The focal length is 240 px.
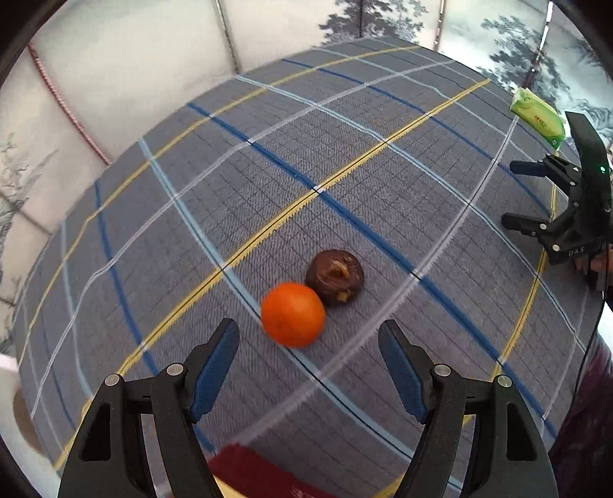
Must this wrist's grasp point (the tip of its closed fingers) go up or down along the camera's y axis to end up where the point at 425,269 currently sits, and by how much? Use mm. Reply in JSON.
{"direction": "up", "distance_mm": 27}

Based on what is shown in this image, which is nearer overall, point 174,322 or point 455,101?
point 174,322

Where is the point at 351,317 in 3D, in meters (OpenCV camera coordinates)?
(0.030, 0.040, 0.156)

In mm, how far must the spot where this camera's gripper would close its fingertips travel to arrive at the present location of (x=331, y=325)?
31

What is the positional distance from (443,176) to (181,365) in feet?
0.837

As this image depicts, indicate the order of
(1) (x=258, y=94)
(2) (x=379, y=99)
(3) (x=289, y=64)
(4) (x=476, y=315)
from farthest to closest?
(3) (x=289, y=64) → (1) (x=258, y=94) → (2) (x=379, y=99) → (4) (x=476, y=315)

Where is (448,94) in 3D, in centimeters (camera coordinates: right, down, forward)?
(23.8, -27.7, 27.0)

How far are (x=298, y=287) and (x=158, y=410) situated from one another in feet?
0.335

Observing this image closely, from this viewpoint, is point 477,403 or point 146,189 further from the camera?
point 146,189

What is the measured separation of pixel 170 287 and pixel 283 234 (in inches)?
4.23

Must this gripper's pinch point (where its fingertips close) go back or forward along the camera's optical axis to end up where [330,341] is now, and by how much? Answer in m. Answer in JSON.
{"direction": "forward", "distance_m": 0.021}

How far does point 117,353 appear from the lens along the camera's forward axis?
6.01 inches

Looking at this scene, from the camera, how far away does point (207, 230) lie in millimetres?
193

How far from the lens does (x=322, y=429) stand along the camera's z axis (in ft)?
0.419

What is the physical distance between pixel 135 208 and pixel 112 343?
0.152 meters

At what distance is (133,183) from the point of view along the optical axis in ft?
0.773

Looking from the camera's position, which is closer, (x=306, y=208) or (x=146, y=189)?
(x=306, y=208)

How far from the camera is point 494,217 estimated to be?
178 mm

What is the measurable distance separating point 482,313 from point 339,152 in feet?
0.649

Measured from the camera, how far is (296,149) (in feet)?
0.732

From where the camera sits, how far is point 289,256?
0.177 meters

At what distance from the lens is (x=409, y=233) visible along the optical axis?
0.178m

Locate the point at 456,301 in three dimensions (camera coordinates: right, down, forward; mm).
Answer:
(113, 32, 152)

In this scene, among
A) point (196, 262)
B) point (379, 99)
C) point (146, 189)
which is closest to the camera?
point (196, 262)

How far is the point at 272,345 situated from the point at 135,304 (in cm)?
13.6

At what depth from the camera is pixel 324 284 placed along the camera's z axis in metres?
0.143

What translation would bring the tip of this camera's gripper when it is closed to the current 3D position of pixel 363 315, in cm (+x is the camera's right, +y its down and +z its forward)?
(3.9, 0.4, 2.6)
